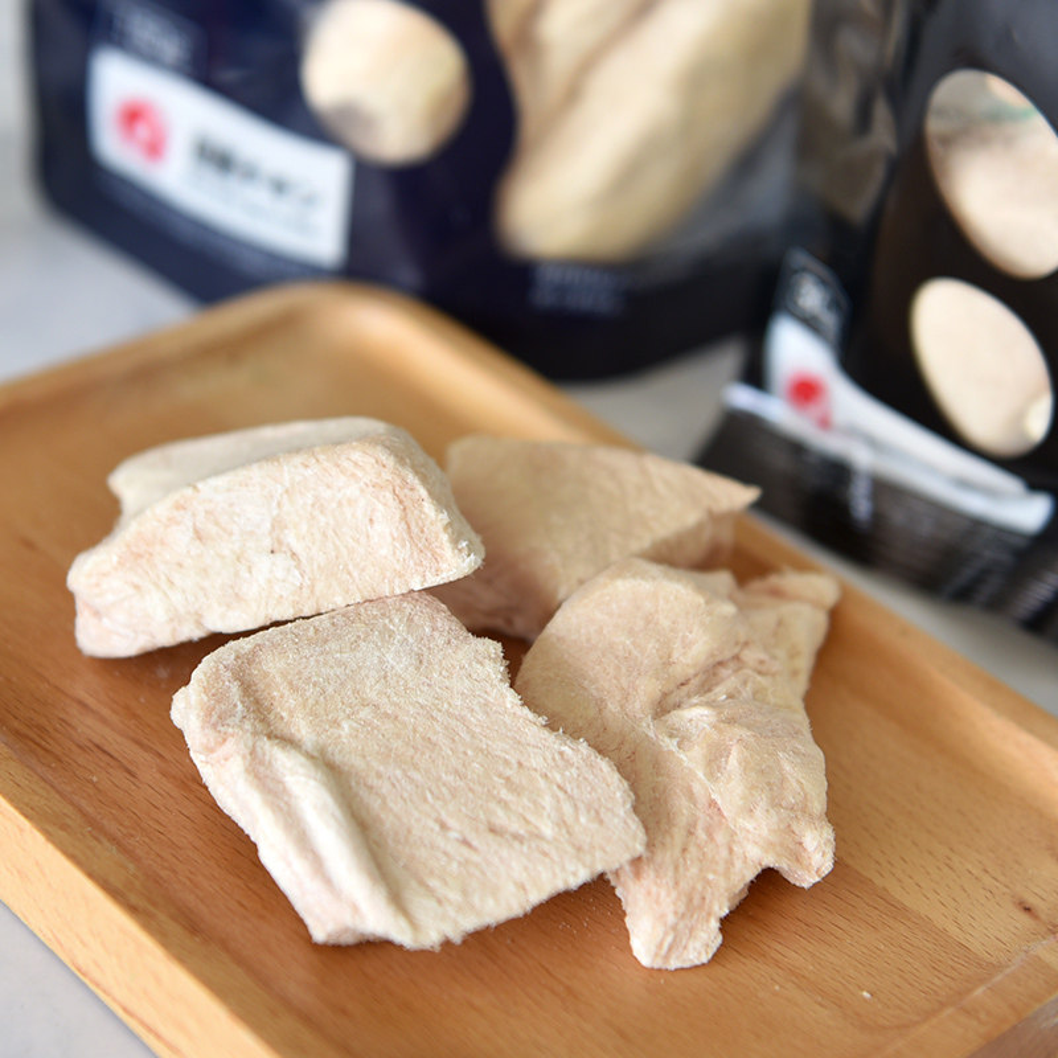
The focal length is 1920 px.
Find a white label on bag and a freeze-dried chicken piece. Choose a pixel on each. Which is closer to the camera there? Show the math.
White label on bag: at (220, 160), depth ≈ 30.7 cm
Freeze-dried chicken piece: at (398, 775), depth ≈ 21.5 cm
Compare the depths: 21.5 < 30.7
Closer: freeze-dried chicken piece
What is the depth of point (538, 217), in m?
0.300
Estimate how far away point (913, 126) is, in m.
0.257
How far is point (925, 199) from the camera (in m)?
0.259
